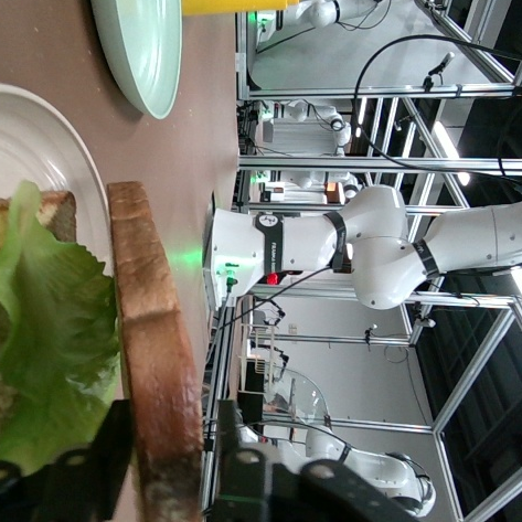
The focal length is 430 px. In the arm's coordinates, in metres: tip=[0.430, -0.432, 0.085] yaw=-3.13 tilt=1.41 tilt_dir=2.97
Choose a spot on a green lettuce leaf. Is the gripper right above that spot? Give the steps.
Green lettuce leaf: pixel (59, 357)
Where the gripper would land: (25, 410)
Gap right in the image ≈ 0.013 m
Gap up in the image ≈ 0.018 m
Image right, in the arm's axes = (cos(yaw), sin(yaw)) = (cos(-3.13), sin(-3.13)) = (-1.000, -0.012)
Image up, in the arm's axes = (-sin(yaw), cos(yaw)) = (0.012, -1.000)
Move = gap right * image right + gap up * image up = 0.013 * (-1.000, -0.012) + 0.018 * (0.012, -1.000) = (-0.013, -0.018) m
Target = tip + move = (0.430, -0.432) + (-0.013, -0.018) = (0.417, -0.450) m
Distance to move = sqrt((-0.013)^2 + (-0.018)^2) = 0.022 m
Lined up (within 0.02 m)? 0.022 >= 0.02, so no
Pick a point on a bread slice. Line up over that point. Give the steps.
Bread slice: pixel (161, 383)
Where the gripper would land: (25, 410)
Gap right in the image ≈ -0.041 m (as if seen from straight overhead; perspective puts the point's pixel right of the landing spot)
Gap up in the image ≈ 0.043 m
Image right, in the arm's axes = (cos(yaw), sin(yaw)) = (cos(-3.13), sin(-3.13)) = (-1.000, -0.012)
Image up, in the arm's axes = (-sin(yaw), cos(yaw)) = (0.012, -1.000)
Move = gap right * image right + gap up * image up = -0.041 * (-1.000, -0.012) + 0.043 * (0.012, -1.000) = (0.042, -0.043) m
Target = tip + move = (0.430, -0.432) + (0.042, -0.043) = (0.472, -0.475) m
Distance to move = sqrt(0.042^2 + (-0.043)^2) = 0.060 m
Lined up before the move (within 0.02 m)? 0.060 >= 0.02, so no
